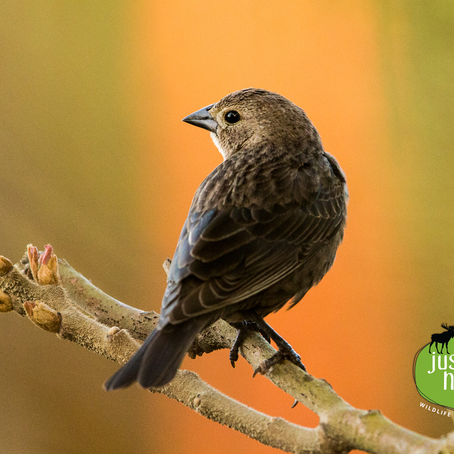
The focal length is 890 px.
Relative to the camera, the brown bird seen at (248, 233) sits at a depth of 45.3 cm.
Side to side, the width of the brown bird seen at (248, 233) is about 7.9 cm.
